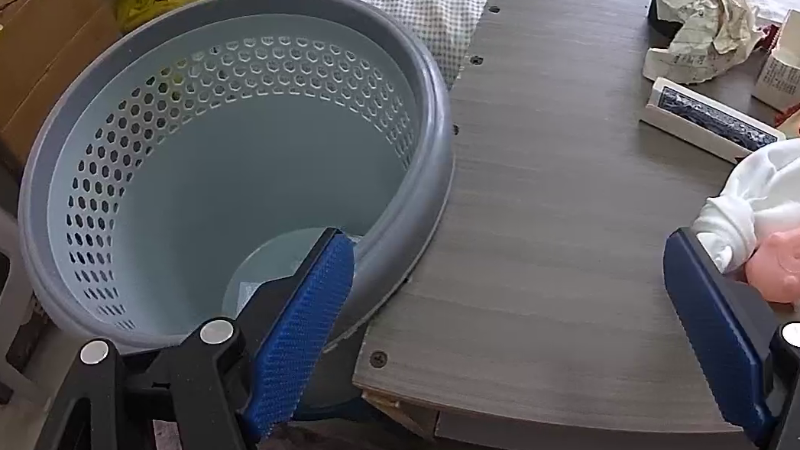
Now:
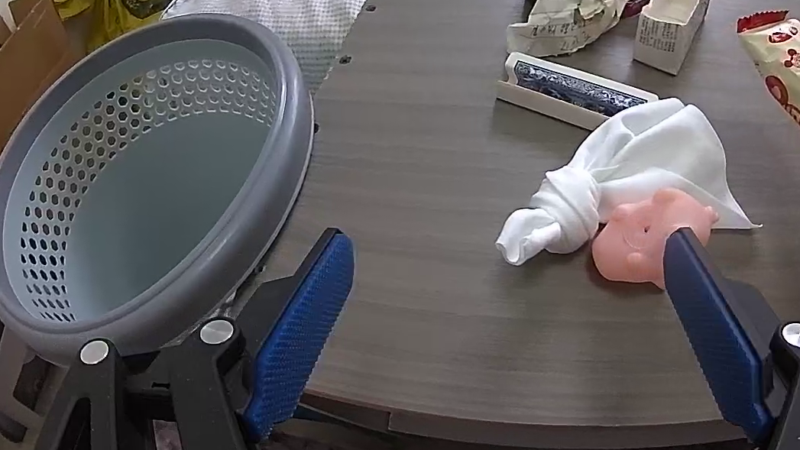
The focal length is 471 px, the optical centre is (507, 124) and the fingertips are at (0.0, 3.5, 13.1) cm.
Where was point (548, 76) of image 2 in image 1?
[693, 105]
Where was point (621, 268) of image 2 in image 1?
[777, 289]
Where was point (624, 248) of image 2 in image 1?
[780, 271]
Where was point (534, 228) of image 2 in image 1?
[715, 249]
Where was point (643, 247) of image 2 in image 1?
[797, 272]
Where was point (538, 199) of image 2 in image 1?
[705, 223]
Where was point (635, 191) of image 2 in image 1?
[784, 221]
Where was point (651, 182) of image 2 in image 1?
[795, 214]
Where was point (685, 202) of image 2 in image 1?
out of view
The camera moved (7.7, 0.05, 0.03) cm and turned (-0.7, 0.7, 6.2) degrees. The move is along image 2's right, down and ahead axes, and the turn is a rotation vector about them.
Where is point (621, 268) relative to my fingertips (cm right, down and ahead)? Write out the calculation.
Same point in image 1: (777, 289)
Lens distortion: too large to triangulate
Depth by eye ≈ 17.4 cm
Right of the camera ≈ 4.4 cm
Down from the camera ≈ 5.6 cm
Offset = (right, down, depth) − fingertips = (4.4, 5.6, 17.4) − (0.0, 3.5, 13.1) = (4.4, 2.1, 4.3) cm
Is that point where the fingertips would close? no
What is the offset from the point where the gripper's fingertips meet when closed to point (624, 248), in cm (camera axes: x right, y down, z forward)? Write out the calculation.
Same point in image 1: (780, 271)
Lens distortion: too large to triangulate
Depth by eye ≈ 17.4 cm
Right of the camera ≈ 4.5 cm
Down from the camera ≈ 4.8 cm
Offset = (right, down, depth) − fingertips = (4.5, 4.8, 17.4) − (0.0, 3.5, 13.1) = (4.5, 1.3, 4.3) cm
Is that point where the fingertips would close? no
